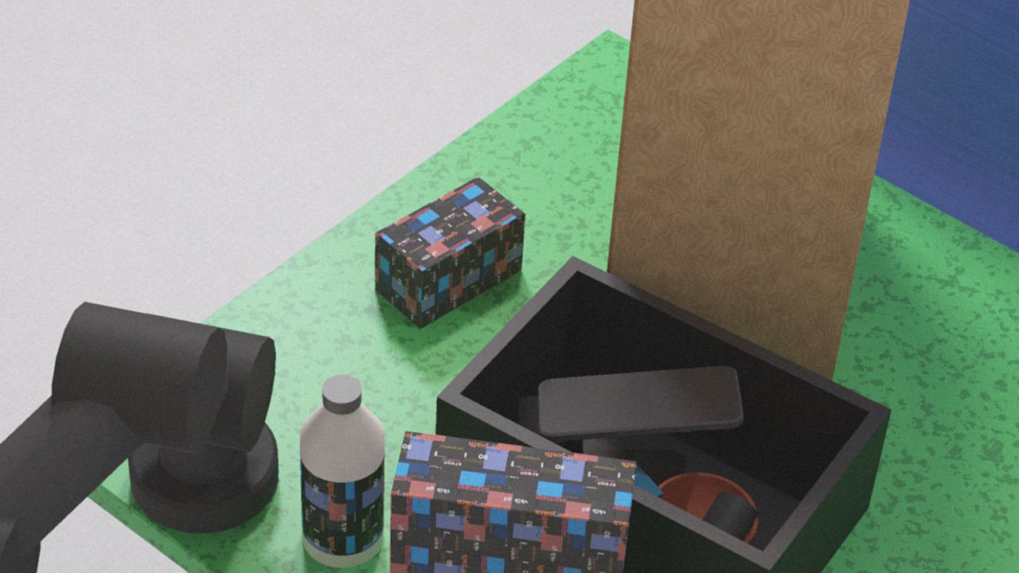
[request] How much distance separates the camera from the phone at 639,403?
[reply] About 1.87 metres.
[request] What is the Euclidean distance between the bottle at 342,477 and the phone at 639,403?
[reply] About 0.25 metres.
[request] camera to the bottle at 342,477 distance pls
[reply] About 1.80 metres.
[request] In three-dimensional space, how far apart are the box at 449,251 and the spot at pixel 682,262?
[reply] About 0.21 metres.
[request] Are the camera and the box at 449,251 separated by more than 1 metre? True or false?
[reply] True.
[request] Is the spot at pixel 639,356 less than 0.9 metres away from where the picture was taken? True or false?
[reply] False.
